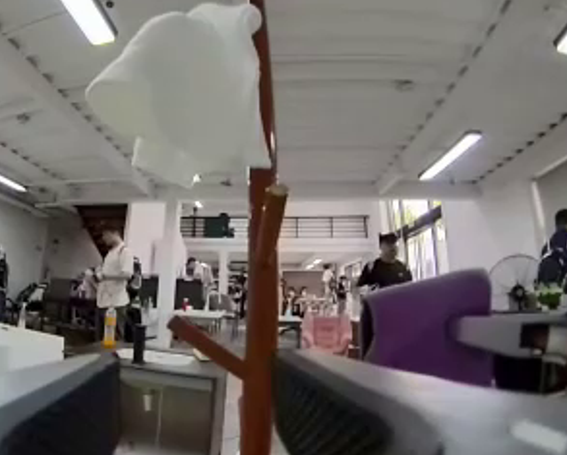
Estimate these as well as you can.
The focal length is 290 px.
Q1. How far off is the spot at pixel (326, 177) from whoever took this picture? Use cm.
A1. Its depth is about 443 cm.

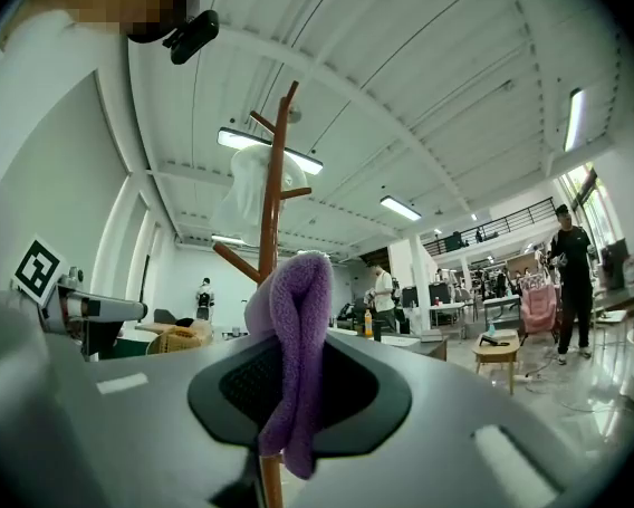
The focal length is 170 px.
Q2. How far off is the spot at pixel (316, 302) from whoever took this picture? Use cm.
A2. Its depth is about 9 cm.

